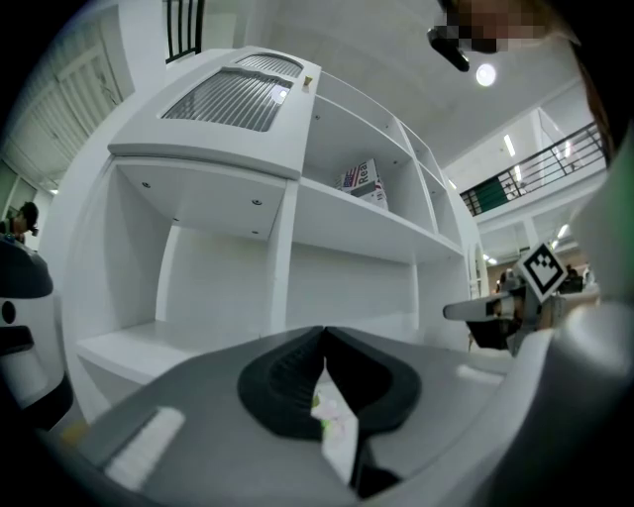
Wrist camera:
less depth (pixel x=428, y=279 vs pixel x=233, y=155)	Pixel x=233, y=155
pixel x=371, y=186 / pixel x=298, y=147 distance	299 mm
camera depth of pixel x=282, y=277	162 mm
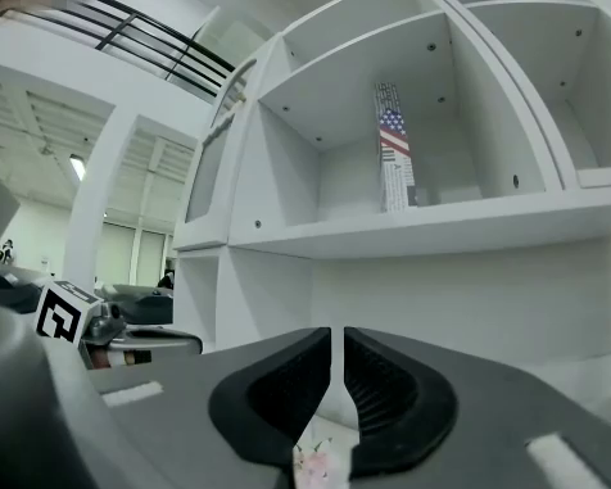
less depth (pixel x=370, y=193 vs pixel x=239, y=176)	Pixel x=239, y=176
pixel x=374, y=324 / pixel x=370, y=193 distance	299 mm
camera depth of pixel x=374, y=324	396 mm
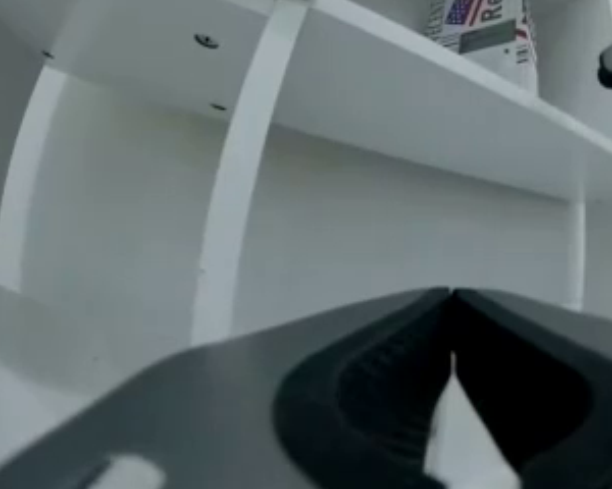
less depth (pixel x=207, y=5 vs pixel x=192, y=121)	Pixel x=207, y=5
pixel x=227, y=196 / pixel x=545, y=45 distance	549 mm
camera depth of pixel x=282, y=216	403 mm
